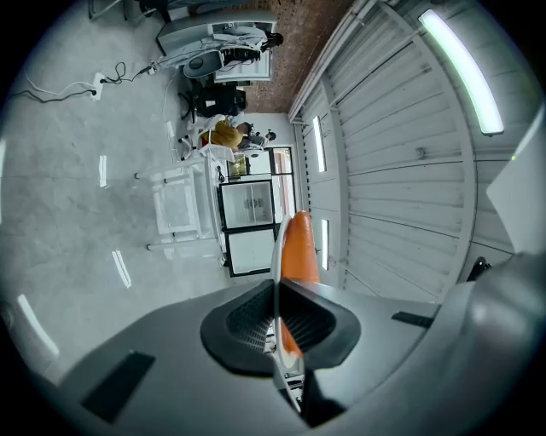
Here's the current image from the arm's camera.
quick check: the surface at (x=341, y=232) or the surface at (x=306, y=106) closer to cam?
the surface at (x=341, y=232)
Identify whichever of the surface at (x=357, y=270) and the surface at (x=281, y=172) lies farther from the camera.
the surface at (x=281, y=172)
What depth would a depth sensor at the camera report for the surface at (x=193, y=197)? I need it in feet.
approx. 3 feet
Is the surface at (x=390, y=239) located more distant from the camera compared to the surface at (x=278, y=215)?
no
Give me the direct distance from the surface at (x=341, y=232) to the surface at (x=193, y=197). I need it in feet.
approx. 8 feet
